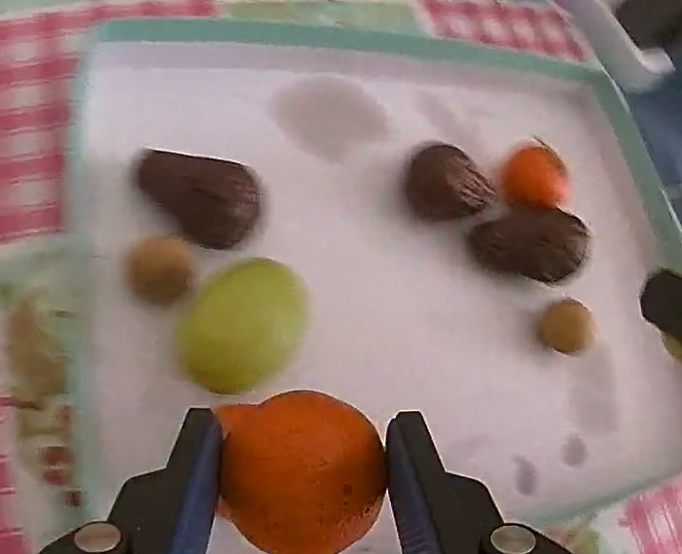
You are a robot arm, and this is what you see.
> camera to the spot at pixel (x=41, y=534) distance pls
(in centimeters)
~17.2cm
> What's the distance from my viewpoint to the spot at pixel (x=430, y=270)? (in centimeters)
~25.9cm
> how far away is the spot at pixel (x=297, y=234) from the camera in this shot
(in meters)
~0.245m
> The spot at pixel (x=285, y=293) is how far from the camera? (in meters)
~0.198m
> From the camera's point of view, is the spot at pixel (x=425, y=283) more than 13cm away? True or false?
true
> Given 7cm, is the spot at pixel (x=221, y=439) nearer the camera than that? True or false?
false
